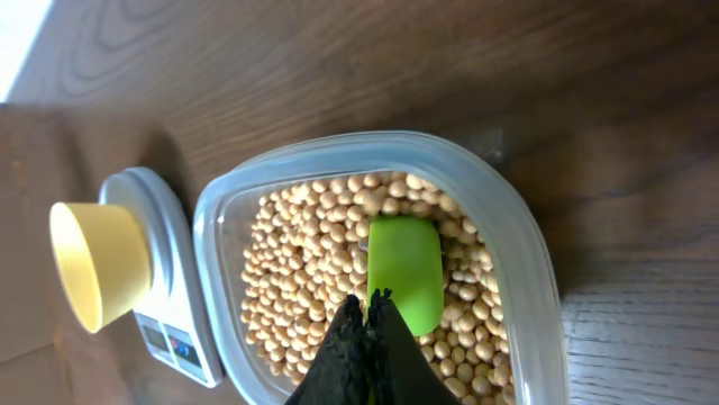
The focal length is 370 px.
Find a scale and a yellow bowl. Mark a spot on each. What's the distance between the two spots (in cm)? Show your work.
Scale: pixel (171, 315), depth ≈ 36.0 cm
Yellow bowl: pixel (101, 252), depth ≈ 29.0 cm
Offset in the image plane ≈ 7.5 cm
Depth offset = 36.0 - 29.0 = 7.0 cm
Total distance = √(offset in the image plane² + depth offset²) = √(7.5² + 7.0²) = 10.3 cm
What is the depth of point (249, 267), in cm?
18.5
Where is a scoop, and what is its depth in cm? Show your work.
Position in the image: (406, 251)
Edge pixels: (369, 276), (442, 276)
Size in the image = 442 - 369 = 73 px
Real size ≈ 2.4 cm
Distance = focal length · real size / size in the image = 370 · 2.4 / 73 = 12.2 cm
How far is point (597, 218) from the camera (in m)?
0.134
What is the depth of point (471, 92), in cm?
15.6
